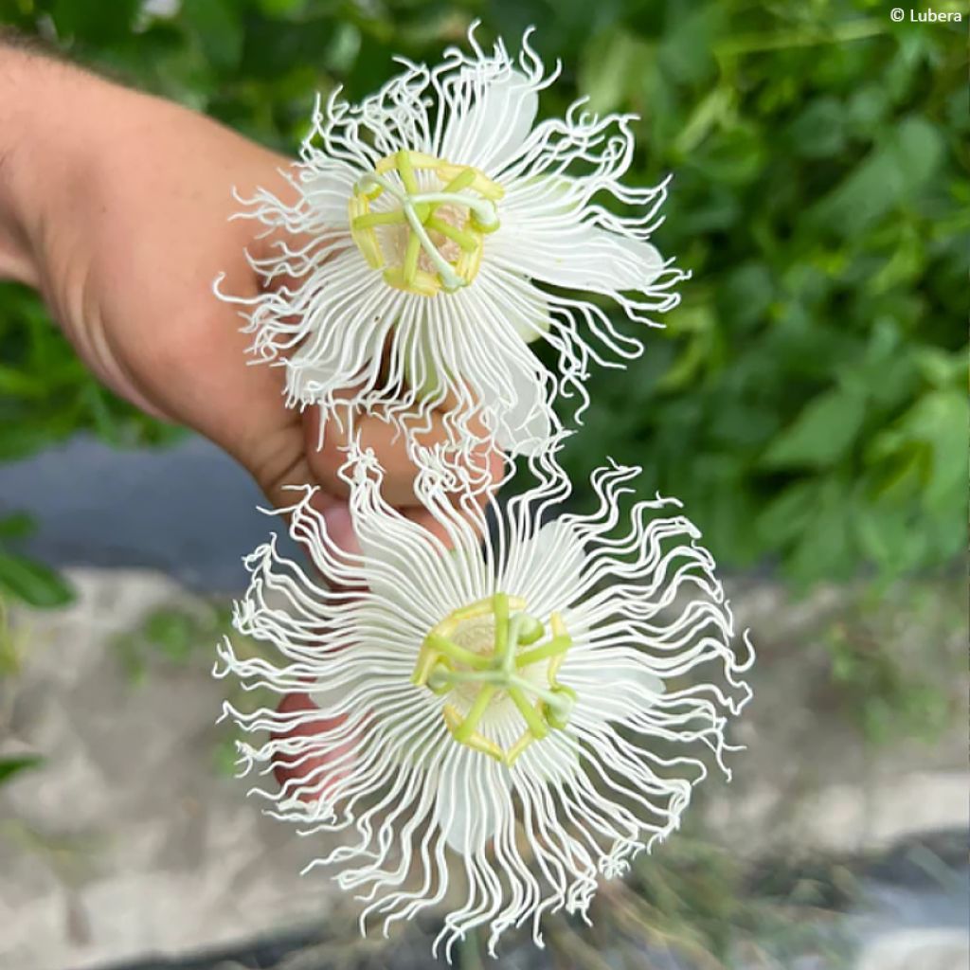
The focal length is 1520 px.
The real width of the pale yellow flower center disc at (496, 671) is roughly 0.8 inches.
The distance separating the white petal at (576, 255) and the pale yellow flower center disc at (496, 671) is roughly 2.6 inches.
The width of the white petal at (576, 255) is 0.4 inches.
